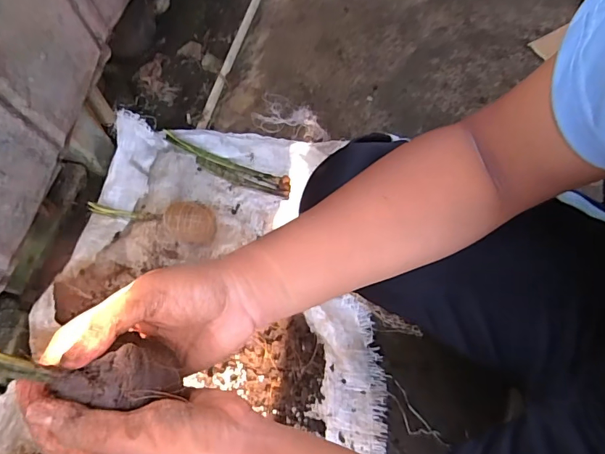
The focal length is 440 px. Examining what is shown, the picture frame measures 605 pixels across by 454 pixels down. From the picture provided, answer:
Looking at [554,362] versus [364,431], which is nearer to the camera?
[554,362]

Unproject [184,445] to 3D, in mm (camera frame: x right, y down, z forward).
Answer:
(-71, 132, 259)

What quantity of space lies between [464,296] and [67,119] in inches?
23.34

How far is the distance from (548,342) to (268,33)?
36.76 inches

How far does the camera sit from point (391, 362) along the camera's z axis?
734 mm

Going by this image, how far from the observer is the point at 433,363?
738 millimetres

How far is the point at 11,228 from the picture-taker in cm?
55.8

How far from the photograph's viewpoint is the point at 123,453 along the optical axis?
0.255 m

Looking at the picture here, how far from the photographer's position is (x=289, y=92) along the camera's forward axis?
1.017 m

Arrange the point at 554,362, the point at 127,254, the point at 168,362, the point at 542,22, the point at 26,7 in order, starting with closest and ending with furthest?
the point at 168,362 < the point at 554,362 < the point at 26,7 < the point at 127,254 < the point at 542,22

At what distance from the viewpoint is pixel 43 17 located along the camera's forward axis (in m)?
0.594

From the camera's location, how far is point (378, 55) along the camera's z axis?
3.398 ft

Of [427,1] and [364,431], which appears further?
[427,1]

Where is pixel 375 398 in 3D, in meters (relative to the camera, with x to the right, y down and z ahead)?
(0.116, 0.275, 0.704)

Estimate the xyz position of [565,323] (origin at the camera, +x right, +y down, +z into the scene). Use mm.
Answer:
(267, 99, 456)

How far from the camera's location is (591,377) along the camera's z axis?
0.443 meters

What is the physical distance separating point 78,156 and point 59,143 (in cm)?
26.7

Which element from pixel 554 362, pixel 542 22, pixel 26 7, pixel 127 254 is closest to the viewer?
pixel 554 362

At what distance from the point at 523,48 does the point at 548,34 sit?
0.065 m

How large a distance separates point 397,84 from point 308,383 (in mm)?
676

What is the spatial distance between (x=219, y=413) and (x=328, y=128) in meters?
0.768

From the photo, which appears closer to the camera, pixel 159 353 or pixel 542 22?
pixel 159 353

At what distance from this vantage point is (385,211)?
0.349 meters
